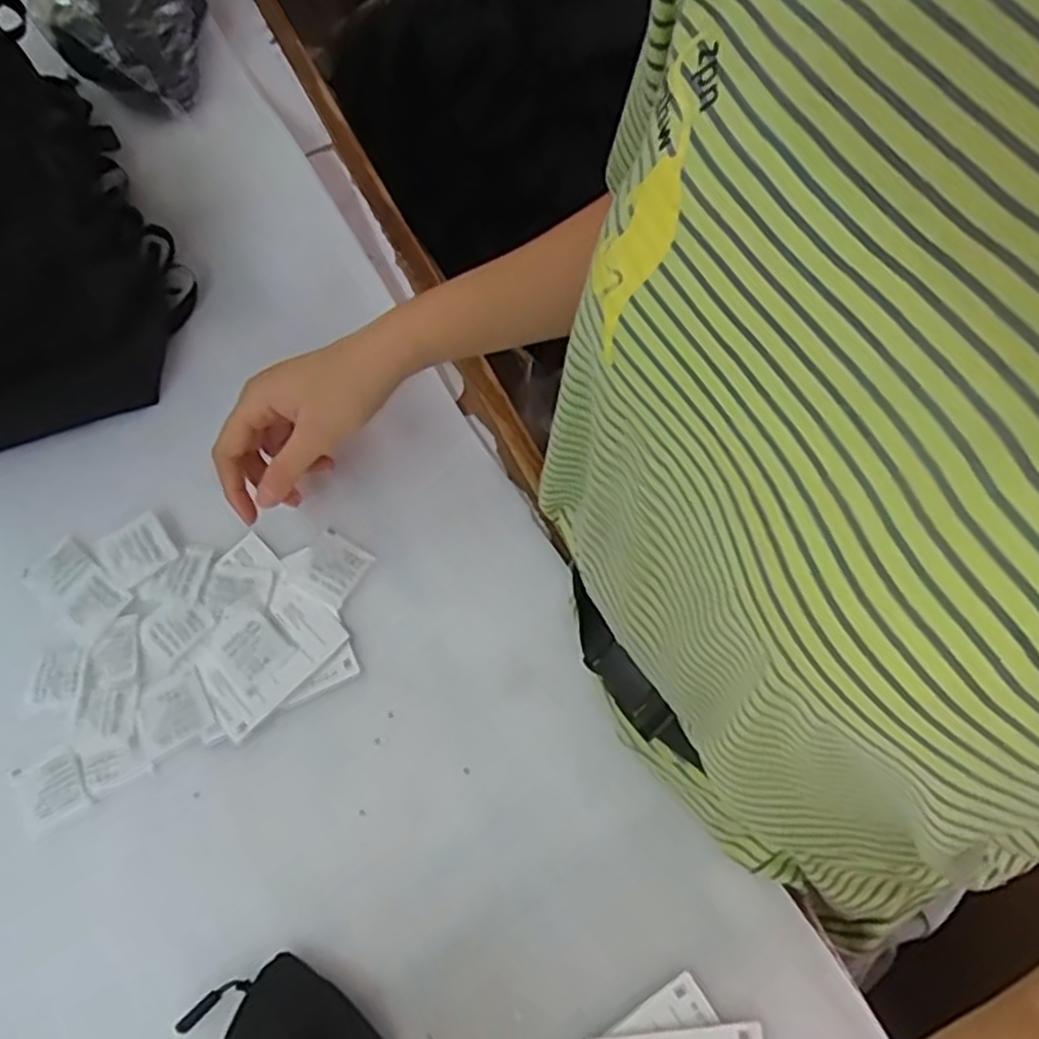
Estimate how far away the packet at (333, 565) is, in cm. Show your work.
Endpoints: (284, 558), (348, 599)
Real size ≈ 4.8 cm
Size in pixels = √((348 - 284)² + (599 - 558)²) = 76 px
Focal length ≈ 790 px
Depth = focal length · real size / size in pixels = 790 · 4.8 / 76 = 49.9 cm
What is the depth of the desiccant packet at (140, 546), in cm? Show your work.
Endpoints: (104, 571), (167, 532)
Real size ≈ 4.8 cm
Size in pixels = √((167 - 104)² + (571 - 532)²) = 74 px
Depth = focal length · real size / size in pixels = 790 · 4.8 / 74 = 51.2 cm
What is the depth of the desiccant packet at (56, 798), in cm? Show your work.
Endpoints: (18, 807), (82, 776)
Real size ≈ 4.1 cm
Size in pixels = √((82 - 18)² + (807 - 776)²) = 71 px
Depth = focal length · real size / size in pixels = 790 · 4.1 / 71 = 45.6 cm
